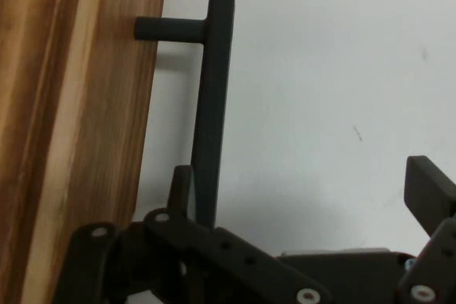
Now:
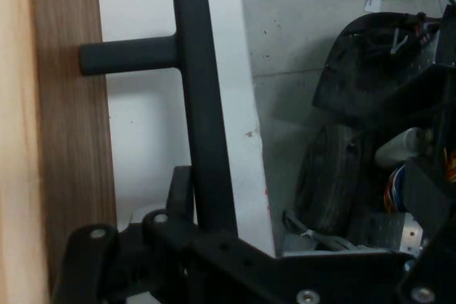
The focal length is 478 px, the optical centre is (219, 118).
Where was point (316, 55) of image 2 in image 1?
out of view
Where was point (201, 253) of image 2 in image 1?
on the gripper
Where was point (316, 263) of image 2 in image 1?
on the gripper
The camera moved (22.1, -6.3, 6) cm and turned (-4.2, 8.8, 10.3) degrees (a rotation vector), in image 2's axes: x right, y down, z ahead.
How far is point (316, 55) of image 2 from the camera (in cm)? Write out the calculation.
Match in image 1: out of view, so can't triangulate
Depth by eye ≈ 107.4 cm
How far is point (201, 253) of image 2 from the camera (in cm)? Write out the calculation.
Match in image 1: it moves with the camera, so can't triangulate
Depth by eye ≈ 11.2 cm
